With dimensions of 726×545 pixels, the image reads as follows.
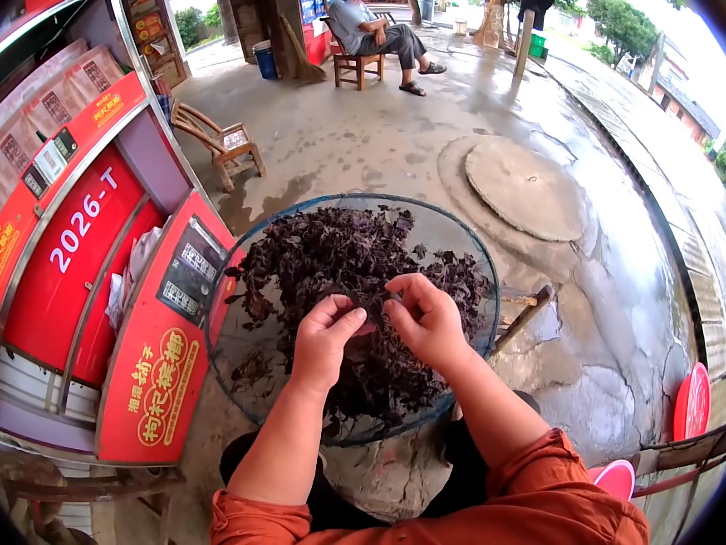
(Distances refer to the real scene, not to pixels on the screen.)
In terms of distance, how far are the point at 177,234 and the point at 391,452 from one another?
96.6 cm

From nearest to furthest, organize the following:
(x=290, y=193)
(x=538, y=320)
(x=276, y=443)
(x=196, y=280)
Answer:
(x=276, y=443)
(x=196, y=280)
(x=538, y=320)
(x=290, y=193)

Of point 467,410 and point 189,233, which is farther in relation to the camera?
point 189,233

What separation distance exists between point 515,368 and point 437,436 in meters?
0.40

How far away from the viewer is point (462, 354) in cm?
32.1

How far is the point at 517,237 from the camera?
1.20 meters

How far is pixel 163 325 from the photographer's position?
66.5 cm

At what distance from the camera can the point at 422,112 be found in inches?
72.51

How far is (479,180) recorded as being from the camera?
1.34m

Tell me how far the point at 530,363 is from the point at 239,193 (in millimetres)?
1581

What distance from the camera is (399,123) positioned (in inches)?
67.52

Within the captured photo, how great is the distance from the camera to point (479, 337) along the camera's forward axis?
21.74 inches

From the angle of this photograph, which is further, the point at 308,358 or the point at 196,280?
the point at 196,280

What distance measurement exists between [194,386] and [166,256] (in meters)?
0.46

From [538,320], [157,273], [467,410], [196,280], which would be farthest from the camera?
[538,320]

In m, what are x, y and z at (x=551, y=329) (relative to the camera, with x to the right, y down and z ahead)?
(0.815, 0.250, 0.991)

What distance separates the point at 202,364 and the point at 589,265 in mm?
1865

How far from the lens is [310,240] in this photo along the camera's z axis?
0.62m

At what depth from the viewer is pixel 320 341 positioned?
317 mm

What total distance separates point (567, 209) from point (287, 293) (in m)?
1.53

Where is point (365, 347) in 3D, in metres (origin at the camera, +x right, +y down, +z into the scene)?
(0.005, 0.128, 0.468)

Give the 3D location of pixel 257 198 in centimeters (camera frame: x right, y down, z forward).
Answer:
(-52.7, -36.8, 130.1)

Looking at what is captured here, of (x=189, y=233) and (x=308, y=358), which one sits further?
(x=189, y=233)
